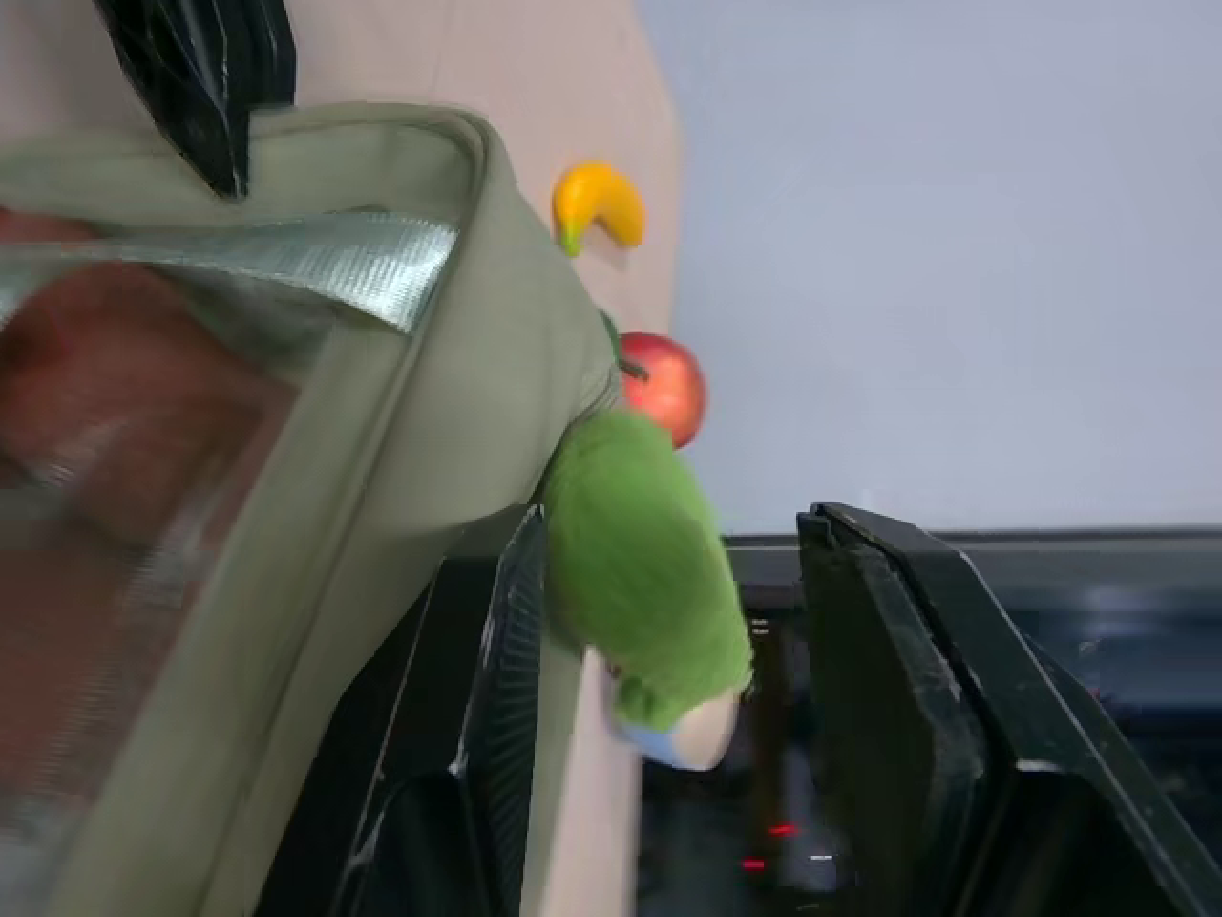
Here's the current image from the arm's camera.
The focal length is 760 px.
1. Depth of the green plush keychain from the viewer?
The green plush keychain sits 11.4 centimetres from the camera.
2. longest dimension the green plush keychain
Measured along its longest side, the green plush keychain is about 4.9 centimetres.
3. Not the length, the width: how wide is the green plush keychain?
The green plush keychain is approximately 2.8 centimetres in width.
